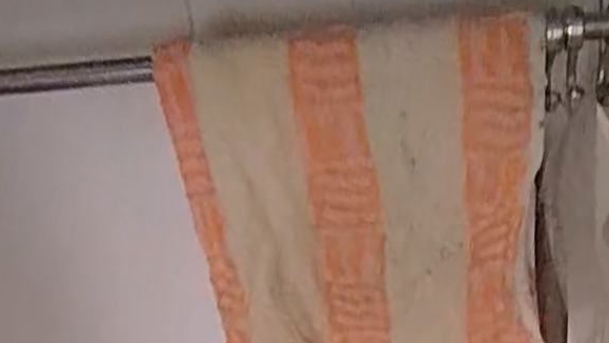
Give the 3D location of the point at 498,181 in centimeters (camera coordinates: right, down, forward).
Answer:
(8.3, 0.4, 35.3)

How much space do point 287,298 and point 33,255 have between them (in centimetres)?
18.4

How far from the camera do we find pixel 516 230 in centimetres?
35.8

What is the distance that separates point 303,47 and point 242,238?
90mm

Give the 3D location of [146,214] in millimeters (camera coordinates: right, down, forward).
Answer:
(-85, 23, 455)

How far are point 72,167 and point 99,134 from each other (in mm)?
34

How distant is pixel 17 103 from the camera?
1.426ft

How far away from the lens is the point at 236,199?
372 mm

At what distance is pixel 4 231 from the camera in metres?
0.488

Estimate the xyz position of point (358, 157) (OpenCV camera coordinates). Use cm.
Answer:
(2.4, -0.6, 36.3)

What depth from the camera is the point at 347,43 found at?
13.57 inches

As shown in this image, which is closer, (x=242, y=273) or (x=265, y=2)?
(x=242, y=273)

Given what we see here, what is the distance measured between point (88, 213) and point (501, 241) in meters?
0.230

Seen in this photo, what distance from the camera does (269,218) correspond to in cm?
37.4

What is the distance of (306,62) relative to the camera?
35.1cm

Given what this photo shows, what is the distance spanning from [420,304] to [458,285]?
21 mm

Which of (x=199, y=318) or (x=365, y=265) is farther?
(x=199, y=318)

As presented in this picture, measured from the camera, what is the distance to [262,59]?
1.172 ft

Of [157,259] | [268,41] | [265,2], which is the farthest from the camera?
[157,259]

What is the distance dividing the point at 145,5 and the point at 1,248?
17.7 centimetres

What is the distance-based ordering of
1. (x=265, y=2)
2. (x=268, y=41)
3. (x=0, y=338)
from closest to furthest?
(x=268, y=41) → (x=265, y=2) → (x=0, y=338)

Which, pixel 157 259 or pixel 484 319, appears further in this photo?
pixel 157 259

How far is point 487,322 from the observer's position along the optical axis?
381 mm
